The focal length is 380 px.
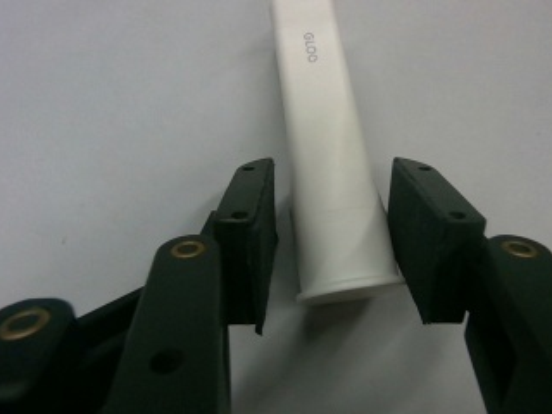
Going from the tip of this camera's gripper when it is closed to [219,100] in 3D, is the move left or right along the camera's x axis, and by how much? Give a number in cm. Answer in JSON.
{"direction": "left", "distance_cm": 3.2}

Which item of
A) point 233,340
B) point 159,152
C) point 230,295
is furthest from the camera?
point 159,152

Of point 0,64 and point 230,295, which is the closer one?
point 230,295

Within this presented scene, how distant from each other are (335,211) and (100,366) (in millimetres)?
55

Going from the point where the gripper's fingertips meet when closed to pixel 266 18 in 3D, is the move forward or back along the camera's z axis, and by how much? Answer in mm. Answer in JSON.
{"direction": "forward", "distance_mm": 31}

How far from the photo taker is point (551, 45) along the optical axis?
0.439 feet

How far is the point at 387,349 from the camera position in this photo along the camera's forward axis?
9.8 centimetres

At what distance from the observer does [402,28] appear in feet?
0.449

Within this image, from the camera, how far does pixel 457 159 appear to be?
11.8cm

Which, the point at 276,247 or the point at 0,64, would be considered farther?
the point at 0,64

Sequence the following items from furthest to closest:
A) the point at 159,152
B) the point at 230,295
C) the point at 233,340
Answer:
the point at 159,152
the point at 233,340
the point at 230,295

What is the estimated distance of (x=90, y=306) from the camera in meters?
0.104

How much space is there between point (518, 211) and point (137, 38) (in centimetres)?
14.1

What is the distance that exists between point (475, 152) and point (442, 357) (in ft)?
0.216

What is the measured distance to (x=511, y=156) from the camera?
0.118 meters

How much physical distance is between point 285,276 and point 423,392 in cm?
4.7

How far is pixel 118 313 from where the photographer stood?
0.230 ft

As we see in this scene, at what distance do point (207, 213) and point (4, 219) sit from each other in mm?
58

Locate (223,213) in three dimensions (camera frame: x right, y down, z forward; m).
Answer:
(-0.010, 0.001, 0.077)

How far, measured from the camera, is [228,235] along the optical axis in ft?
0.244

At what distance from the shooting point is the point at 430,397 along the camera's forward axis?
94 mm

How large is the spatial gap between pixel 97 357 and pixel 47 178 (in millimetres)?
74

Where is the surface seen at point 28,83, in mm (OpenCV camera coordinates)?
(-81, -41, 130)

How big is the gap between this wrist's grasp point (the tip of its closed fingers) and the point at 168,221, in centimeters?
4.6

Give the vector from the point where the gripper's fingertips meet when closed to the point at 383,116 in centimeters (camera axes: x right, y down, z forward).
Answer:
(2.3, -2.6, 1.7)

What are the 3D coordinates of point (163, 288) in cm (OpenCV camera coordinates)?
(-1.8, 1.3, 6.3)

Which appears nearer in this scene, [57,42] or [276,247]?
[276,247]
